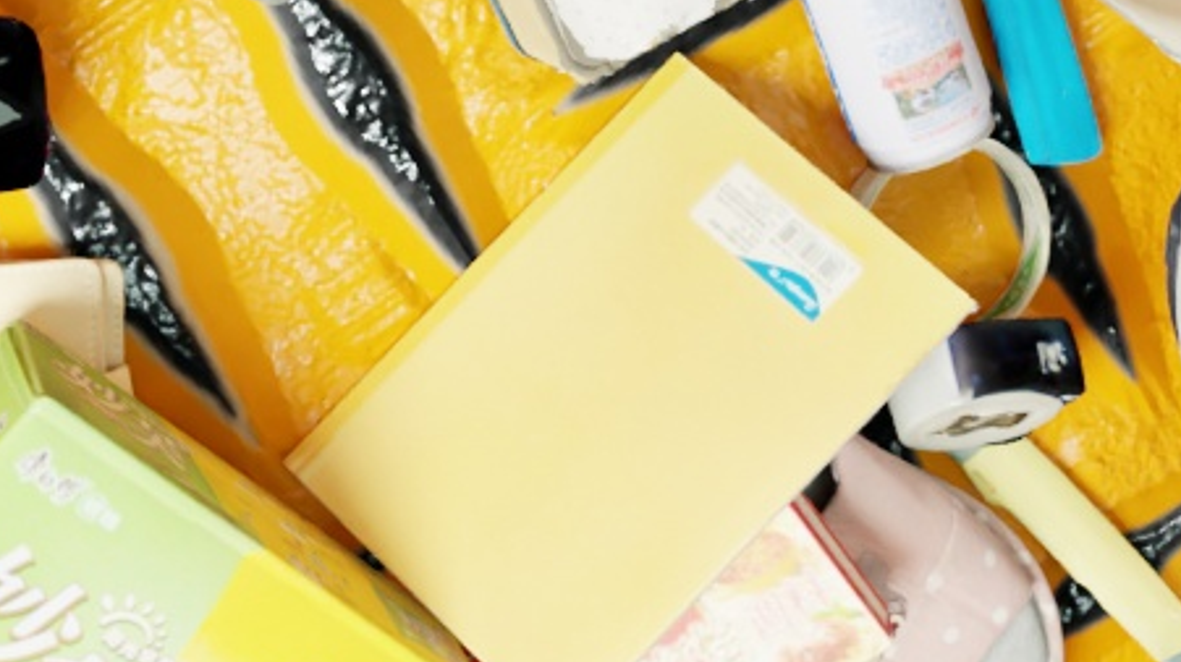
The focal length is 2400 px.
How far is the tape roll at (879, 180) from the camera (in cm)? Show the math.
Opposite edges: (869, 169), (1023, 314)
Real size: about 8.1 cm
Size in pixels = sqrt((1023 - 869)^2 + (314 - 169)^2) = 212 px
Depth = focal length * real size / size in pixels = 2400 * 8.1 / 212 = 91.7 cm
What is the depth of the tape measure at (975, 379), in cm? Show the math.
Opposite edges: (891, 413), (1080, 353)
Real size: about 7.5 cm
Size in pixels = sqrt((1080 - 891)^2 + (413 - 353)^2) = 198 px
Depth = focal length * real size / size in pixels = 2400 * 7.5 / 198 = 90.9 cm
